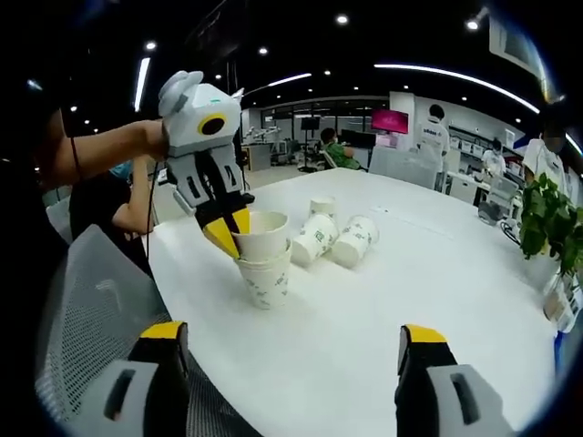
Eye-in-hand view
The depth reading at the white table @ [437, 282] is 27.4 cm.
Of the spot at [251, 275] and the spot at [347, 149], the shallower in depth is the spot at [251, 275].
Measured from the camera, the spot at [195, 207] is 17.6 cm away.
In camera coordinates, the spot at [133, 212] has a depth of 41.8 cm.
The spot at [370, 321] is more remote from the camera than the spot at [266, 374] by 5.9 cm.
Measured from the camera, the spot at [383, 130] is 241.7 cm away.
